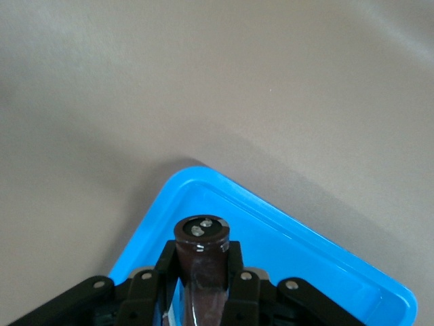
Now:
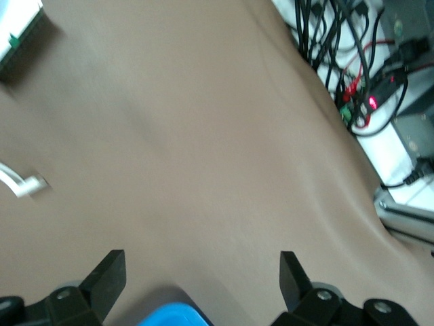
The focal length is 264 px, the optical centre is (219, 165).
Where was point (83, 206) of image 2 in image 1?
[30, 90]
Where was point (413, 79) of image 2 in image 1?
out of view
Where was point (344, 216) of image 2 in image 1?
out of view
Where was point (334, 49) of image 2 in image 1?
out of view
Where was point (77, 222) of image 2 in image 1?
[33, 112]
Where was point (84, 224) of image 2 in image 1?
[42, 112]
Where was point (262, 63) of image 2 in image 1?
out of view
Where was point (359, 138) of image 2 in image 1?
out of view
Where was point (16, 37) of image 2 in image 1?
out of view
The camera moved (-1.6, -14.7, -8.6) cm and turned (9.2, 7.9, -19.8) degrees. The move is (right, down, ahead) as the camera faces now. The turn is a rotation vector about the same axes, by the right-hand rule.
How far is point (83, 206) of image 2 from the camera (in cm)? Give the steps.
Match in image 1: (30, 90)
Lens distortion: small
With the camera's turn undone = (30, 90) rotated by (-9.2, -7.9, 19.8) degrees = (15, 60)
Disparity in y = 60 - 206 = -146 px
Pixels from centre = 60 - 165 = -105 px
Depth = (focal length * move down - pixels from centre * move ahead) / disparity = (264 * (-14.7) - (-105) * (-8.6)) / (-146) = (-3880.8 - 903) / (-146) = -4783.8 / (-146) = 32.8 cm
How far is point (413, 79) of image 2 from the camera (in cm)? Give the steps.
Match in image 1: out of view, so can't triangulate
Depth: about 42.4 cm
